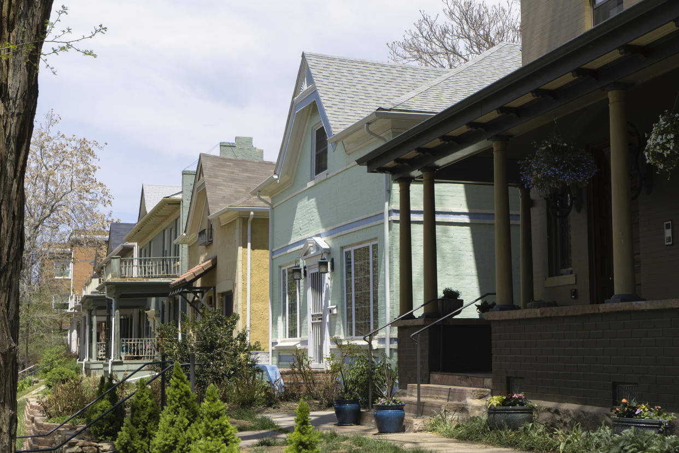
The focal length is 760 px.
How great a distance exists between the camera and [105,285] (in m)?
30.1

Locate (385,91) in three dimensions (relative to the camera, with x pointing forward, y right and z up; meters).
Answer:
(17.55, 1.06, 3.14)

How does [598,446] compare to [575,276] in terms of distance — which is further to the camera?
[575,276]

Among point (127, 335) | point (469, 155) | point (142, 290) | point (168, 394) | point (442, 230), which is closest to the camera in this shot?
point (168, 394)

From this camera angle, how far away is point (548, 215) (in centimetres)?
1257

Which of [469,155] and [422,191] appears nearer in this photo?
[469,155]

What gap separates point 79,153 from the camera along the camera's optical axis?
35812 mm

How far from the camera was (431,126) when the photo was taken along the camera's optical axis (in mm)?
10820

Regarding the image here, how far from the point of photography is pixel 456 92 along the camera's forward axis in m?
15.6

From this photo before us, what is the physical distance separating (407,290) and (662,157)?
5.25 m

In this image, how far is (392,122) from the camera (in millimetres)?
14133

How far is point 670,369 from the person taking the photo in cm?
714

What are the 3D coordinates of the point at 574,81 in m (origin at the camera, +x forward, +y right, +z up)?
(8.62, 2.69, 1.66)

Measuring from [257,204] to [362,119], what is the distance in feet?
28.5

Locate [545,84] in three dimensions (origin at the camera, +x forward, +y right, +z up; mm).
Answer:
(8523, 2322, 1601)

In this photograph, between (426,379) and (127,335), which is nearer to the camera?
(426,379)

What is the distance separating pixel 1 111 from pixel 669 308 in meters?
5.98

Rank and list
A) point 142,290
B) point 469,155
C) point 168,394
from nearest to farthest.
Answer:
1. point 168,394
2. point 469,155
3. point 142,290

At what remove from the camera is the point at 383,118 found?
13875 millimetres

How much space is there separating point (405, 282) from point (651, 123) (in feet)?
14.5

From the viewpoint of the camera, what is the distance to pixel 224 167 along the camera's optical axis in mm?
26641

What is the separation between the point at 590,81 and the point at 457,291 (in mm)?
5552

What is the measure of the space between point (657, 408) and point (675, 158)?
8.56ft
